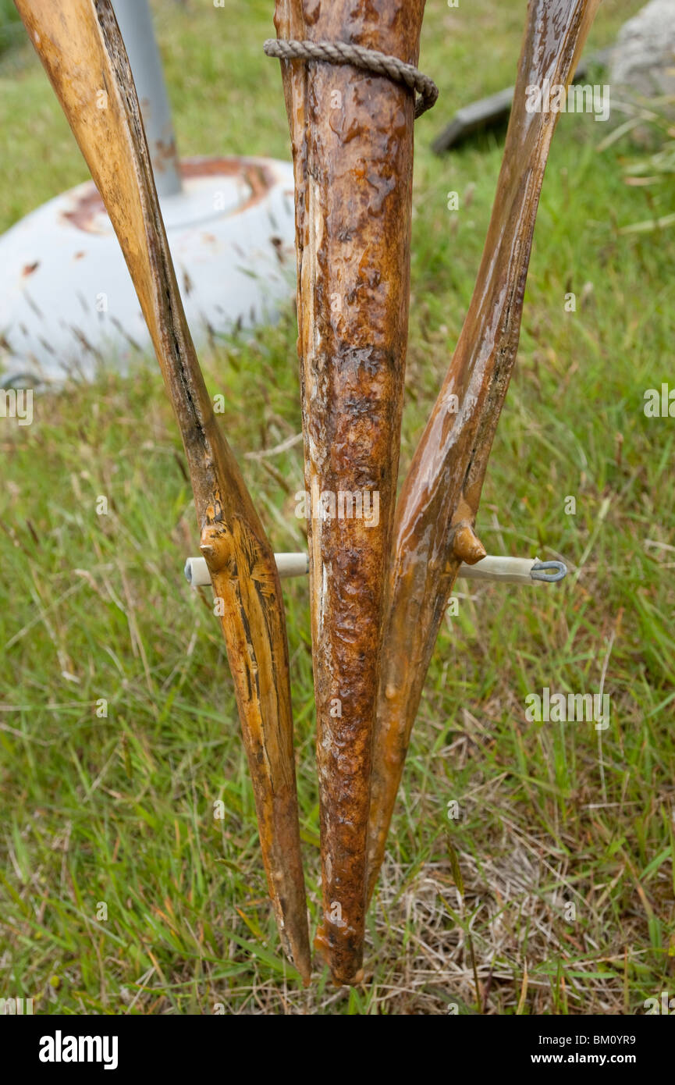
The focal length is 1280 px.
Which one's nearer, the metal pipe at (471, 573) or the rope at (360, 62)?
the rope
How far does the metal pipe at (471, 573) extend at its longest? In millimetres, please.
about 292 mm
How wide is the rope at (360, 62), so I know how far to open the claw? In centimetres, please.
about 1.2 cm
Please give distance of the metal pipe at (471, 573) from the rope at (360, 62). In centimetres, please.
about 38.5 cm
